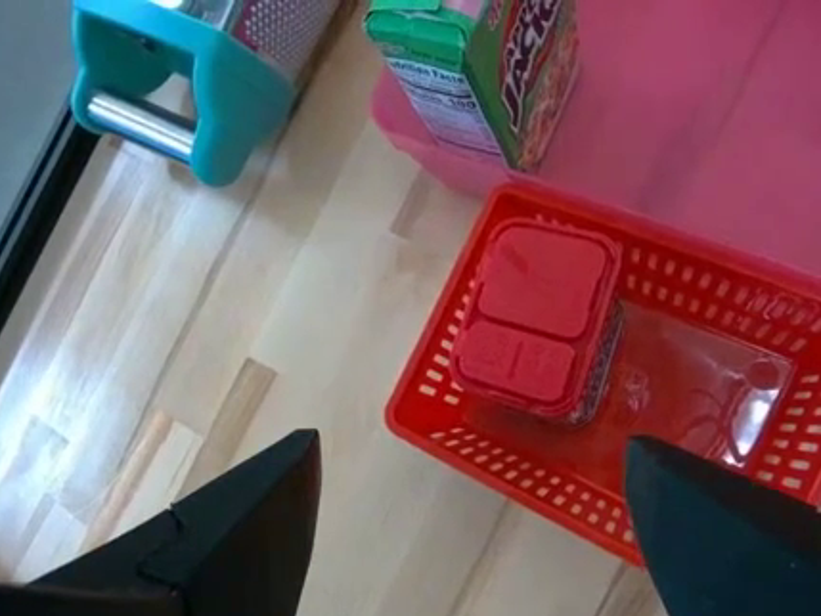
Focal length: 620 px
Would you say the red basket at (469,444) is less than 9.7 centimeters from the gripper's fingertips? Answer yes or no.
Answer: no
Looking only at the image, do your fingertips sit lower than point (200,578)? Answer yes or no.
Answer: No.
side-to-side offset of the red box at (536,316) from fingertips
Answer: Close to 3.0 centimeters to the right.
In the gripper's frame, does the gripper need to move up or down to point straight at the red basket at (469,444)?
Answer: Move down.
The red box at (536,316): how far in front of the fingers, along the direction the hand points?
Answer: 10.7 centimeters.
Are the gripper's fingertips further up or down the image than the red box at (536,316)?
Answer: The gripper's fingertips are further down in the image.
